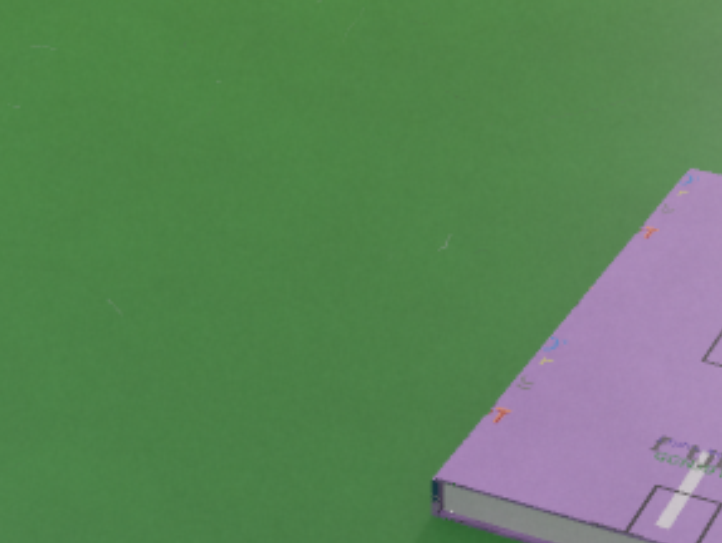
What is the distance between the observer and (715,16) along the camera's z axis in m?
0.799

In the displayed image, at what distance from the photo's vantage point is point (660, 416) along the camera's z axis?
1.755ft

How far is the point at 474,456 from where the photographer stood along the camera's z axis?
1.702 ft

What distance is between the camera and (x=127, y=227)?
0.648 m
